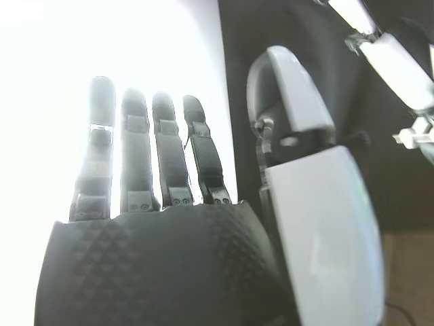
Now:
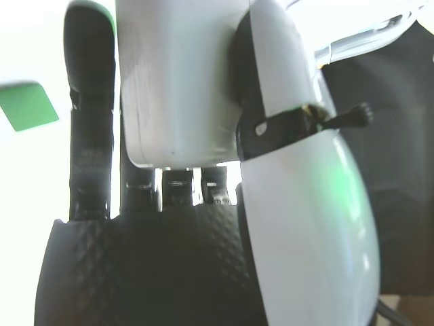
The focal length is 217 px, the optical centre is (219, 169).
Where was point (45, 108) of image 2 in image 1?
out of view
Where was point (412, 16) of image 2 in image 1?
out of view
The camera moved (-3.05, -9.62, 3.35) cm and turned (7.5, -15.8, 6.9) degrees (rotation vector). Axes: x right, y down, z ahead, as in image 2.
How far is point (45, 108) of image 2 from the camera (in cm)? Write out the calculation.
Same point in image 1: out of view, so can't triangulate
Depth by eye ≈ 16.0 cm
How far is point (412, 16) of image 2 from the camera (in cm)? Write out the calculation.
Same point in image 1: out of view, so can't triangulate
Depth by eye ≈ 23.9 cm
